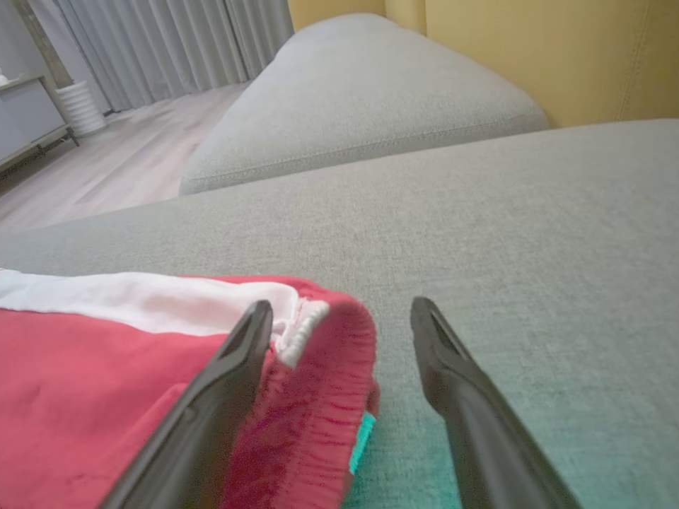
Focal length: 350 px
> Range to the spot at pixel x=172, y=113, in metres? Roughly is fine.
Estimated at 2.82 metres.
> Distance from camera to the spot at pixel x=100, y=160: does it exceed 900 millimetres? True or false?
true
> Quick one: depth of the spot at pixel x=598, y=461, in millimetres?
Around 96 millimetres.
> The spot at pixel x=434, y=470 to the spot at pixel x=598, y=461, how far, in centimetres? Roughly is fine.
Best guess: 5 centimetres.
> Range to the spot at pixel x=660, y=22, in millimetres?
Somewhere near 353 millimetres.
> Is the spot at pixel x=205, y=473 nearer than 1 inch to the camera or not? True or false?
false
